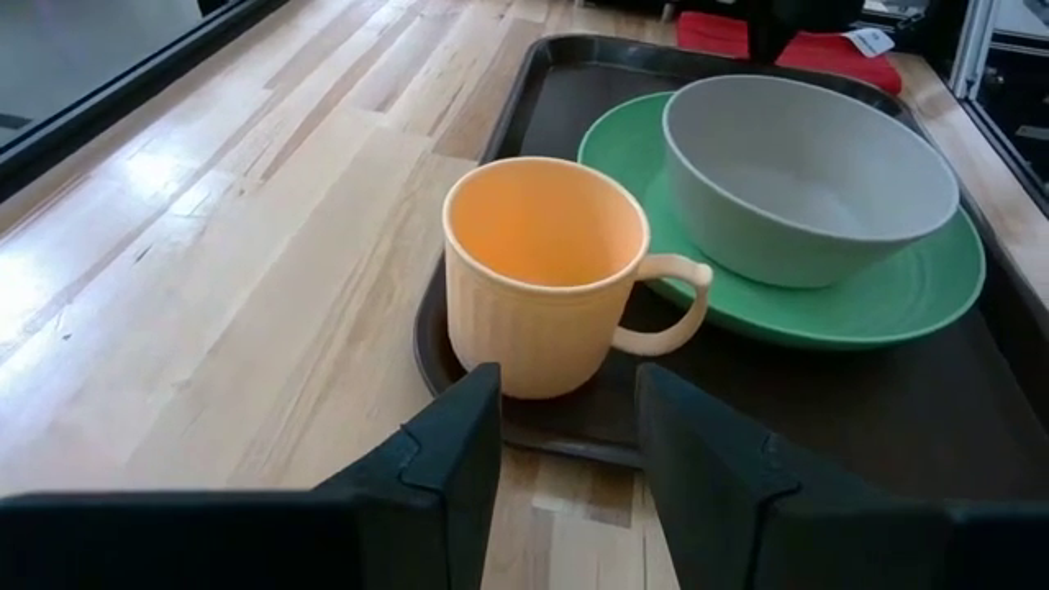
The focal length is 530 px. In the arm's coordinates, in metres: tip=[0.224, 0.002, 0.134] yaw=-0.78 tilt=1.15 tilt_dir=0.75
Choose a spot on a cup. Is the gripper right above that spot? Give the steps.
Cup: pixel (541, 269)
Going straight down, the gripper lands: below the picture
Error right in the picture ~ 0.006 m
Error up in the picture ~ 0.149 m
Picture right, in the arm's axes = (cos(yaw), sin(yaw)) = (cos(-0.78), sin(-0.78)) = (0.711, -0.703)
Picture up, in the arm's axes = (-sin(yaw), cos(yaw)) = (0.703, 0.711)
Move = error right * picture right + error up * picture up = 0.006 * (0.711, -0.703) + 0.149 * (0.703, 0.711) = (0.109, 0.102) m
Target = tip + move = (0.224, 0.002) + (0.109, 0.102) = (0.333, 0.104) m
Distance to move = sqrt(0.109**2 + 0.102**2) = 0.149 m
Lined up (within 0.02 m)? 0.149 >= 0.02, so no
